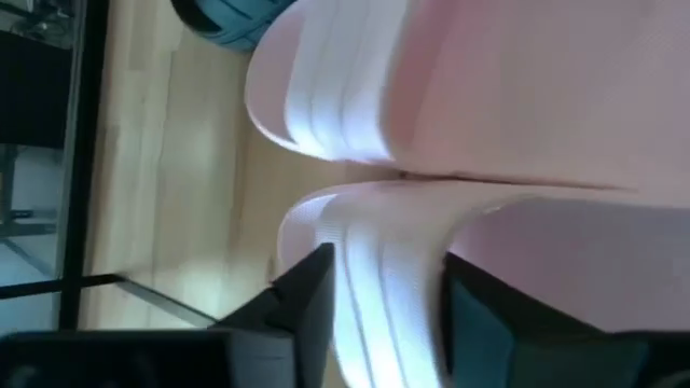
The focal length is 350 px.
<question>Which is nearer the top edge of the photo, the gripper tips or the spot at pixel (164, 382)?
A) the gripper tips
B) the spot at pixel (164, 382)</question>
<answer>A)</answer>
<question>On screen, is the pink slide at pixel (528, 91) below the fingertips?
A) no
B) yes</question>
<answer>A)</answer>
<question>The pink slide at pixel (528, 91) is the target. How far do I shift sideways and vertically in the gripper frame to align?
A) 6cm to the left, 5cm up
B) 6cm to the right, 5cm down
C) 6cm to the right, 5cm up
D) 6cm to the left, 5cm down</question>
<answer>C)</answer>
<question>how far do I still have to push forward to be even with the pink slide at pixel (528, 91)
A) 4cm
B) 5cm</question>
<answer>B)</answer>
